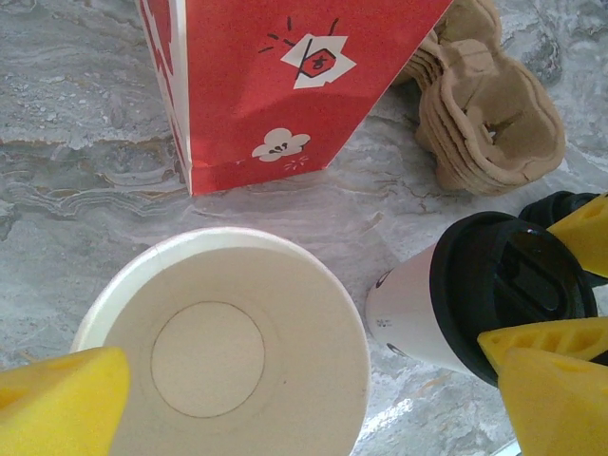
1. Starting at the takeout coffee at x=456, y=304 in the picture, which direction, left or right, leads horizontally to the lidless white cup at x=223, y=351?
left
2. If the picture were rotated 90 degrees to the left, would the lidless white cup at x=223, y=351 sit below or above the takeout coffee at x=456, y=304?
below
